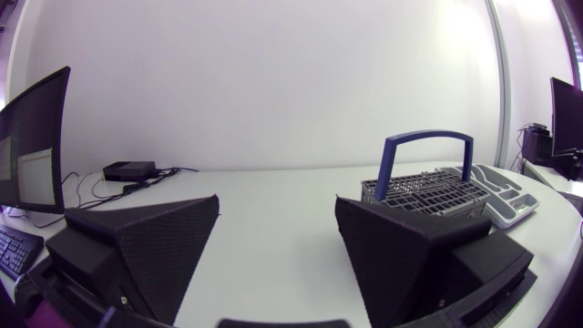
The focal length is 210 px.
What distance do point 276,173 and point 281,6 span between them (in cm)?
65.3

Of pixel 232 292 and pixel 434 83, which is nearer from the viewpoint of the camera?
pixel 232 292

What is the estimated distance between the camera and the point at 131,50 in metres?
0.672

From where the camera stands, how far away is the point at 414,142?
809mm

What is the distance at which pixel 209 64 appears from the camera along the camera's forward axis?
71.3 cm

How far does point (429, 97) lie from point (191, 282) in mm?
1068

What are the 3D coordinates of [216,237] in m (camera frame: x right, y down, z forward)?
(-0.135, 0.179, 0.375)

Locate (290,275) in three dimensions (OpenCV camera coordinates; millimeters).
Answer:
(11, 197, 277)

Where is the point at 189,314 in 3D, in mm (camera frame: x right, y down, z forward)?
(-123, 221, 186)

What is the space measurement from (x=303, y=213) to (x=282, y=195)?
115mm

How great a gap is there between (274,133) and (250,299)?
61.3 cm

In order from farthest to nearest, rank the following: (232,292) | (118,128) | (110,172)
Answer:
(118,128) → (110,172) → (232,292)

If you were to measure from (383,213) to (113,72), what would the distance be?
44.02 inches

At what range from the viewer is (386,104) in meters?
0.769

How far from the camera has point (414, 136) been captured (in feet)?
0.805

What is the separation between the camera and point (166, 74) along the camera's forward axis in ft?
2.334

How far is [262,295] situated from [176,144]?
0.717 m

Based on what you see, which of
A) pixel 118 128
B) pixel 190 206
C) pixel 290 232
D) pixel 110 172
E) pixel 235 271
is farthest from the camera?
pixel 118 128

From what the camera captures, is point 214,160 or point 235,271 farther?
point 214,160

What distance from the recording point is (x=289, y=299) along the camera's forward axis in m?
0.229

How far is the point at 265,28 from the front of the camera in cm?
69.0

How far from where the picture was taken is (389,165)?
0.252 m

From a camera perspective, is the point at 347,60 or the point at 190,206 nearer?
the point at 190,206
